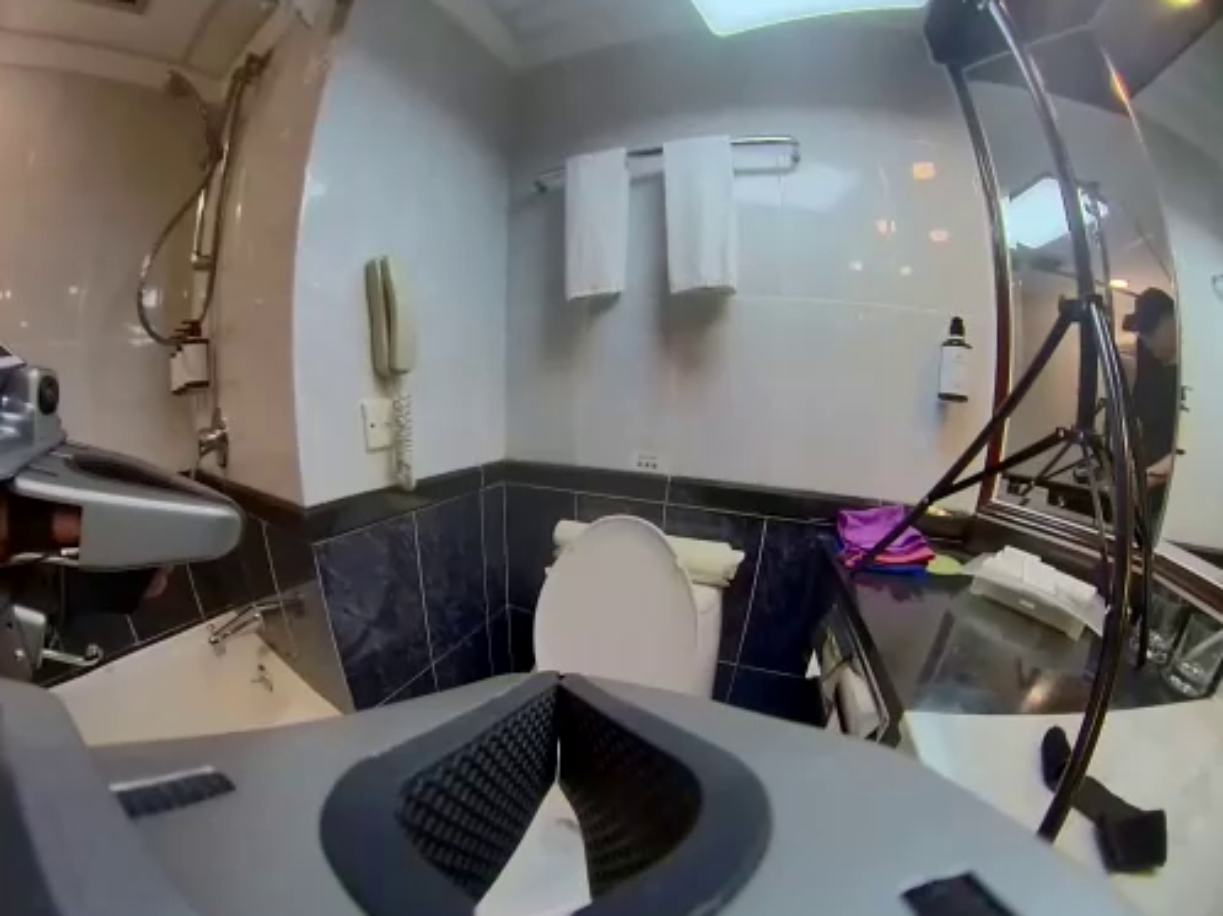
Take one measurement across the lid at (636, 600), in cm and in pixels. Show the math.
Actual span ≈ 31.0 cm
Edge pixels: (545, 587), (693, 608)
Span in pixels = √((693 - 545)² + (608 - 587)²) = 149 px
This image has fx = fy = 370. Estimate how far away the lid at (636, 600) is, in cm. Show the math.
Depth = focal length · actual span / span in pixels = 370 · 31.0 / 149 = 77.0 cm
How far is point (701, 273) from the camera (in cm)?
62.9
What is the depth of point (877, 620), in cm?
40.9
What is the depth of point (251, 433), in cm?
60.5
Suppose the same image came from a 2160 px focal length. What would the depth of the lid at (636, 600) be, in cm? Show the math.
Depth = focal length · actual span / span in pixels = 2160 · 31.0 / 149 = 449.4 cm
